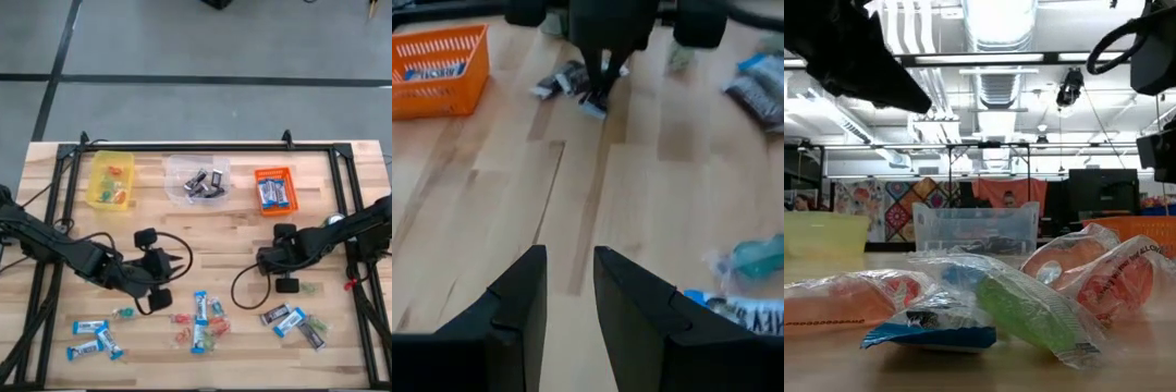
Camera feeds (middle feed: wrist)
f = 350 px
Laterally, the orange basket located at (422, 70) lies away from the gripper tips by 168 millimeters to the left.
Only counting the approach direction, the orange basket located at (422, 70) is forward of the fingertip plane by 401 millimeters.
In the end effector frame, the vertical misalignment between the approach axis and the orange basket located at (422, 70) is 57 millimeters up.
